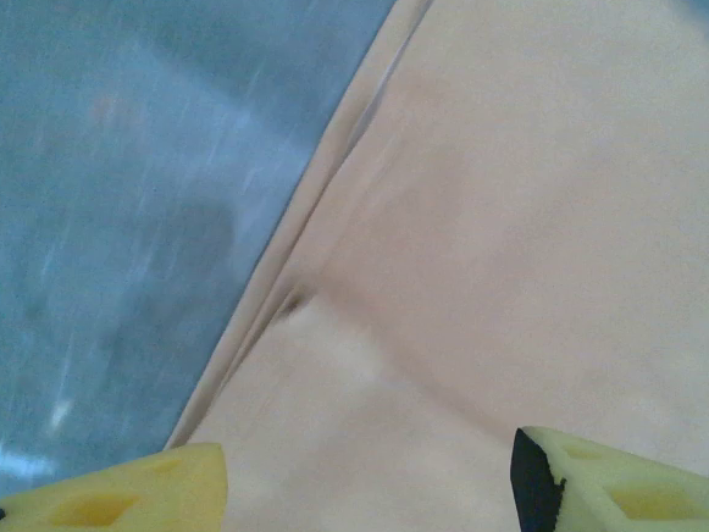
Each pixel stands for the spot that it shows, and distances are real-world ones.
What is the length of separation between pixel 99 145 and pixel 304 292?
0.090m

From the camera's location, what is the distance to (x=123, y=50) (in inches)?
6.61

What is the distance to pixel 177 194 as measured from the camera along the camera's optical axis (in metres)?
0.176

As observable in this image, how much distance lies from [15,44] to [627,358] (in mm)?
299

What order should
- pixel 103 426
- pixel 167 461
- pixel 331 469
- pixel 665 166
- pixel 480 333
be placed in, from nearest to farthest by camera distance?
pixel 167 461 < pixel 103 426 < pixel 331 469 < pixel 480 333 < pixel 665 166

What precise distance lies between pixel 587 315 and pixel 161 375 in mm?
201

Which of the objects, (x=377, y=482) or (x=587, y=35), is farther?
(x=587, y=35)

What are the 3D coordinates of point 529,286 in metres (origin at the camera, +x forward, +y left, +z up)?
(0.228, -0.084, -0.010)

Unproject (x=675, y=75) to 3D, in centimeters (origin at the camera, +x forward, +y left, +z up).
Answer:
(25.1, -17.0, 10.1)

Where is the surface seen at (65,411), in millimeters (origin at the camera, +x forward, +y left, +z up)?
(168, 102, -51)

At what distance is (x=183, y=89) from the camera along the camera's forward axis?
17.5cm

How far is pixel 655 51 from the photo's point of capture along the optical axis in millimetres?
245

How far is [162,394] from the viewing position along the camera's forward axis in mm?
178

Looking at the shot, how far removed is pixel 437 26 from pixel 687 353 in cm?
22.5

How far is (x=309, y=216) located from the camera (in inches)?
7.56

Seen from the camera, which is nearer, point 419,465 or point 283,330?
point 283,330

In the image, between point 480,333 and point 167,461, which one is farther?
point 480,333

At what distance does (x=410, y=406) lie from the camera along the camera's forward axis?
0.692ft

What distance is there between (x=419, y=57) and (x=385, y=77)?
18 mm

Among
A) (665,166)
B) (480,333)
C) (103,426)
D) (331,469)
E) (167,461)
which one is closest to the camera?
(167,461)

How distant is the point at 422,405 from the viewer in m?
0.213

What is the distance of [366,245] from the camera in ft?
0.657
